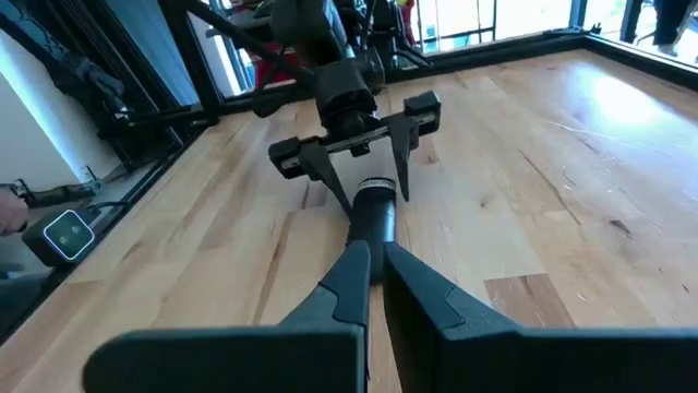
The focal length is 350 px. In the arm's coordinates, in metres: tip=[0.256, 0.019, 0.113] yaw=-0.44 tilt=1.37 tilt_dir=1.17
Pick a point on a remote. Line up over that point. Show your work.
Remote: at (373, 213)
Spot straight below the gripper: below the picture
Gap right in the picture ≈ -0.011 m
Gap up in the picture ≈ 0.183 m
Picture right, in the arm's axes = (cos(yaw), sin(yaw)) = (cos(-0.44), sin(-0.44)) = (0.905, -0.426)
Picture up, in the arm's axes = (-sin(yaw), cos(yaw)) = (0.426, 0.905)
Move = gap right × picture right + gap up × picture up = -0.011 × (0.905, -0.426) + 0.183 × (0.426, 0.905) = (0.068, 0.170) m
Goal = tip + move = (0.256, 0.019) + (0.068, 0.170) = (0.324, 0.189) m
Distance to move = √(0.068² + 0.170²) = 0.183 m
Lined up already (within 0.02 m)? 0.183 ≥ 0.02, so no
